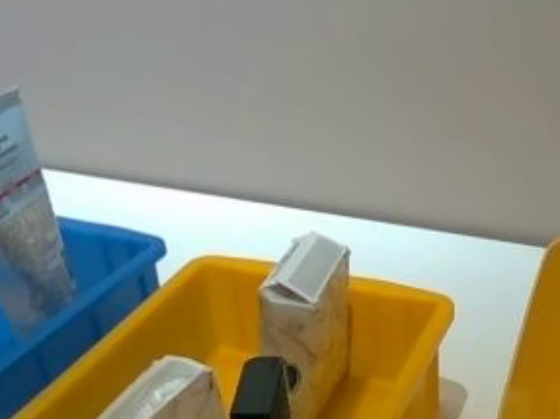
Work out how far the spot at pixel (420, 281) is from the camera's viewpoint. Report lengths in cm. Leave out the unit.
59.7
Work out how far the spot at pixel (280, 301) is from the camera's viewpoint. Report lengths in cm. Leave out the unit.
40.7
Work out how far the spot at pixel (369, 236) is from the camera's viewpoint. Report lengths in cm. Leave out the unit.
66.0
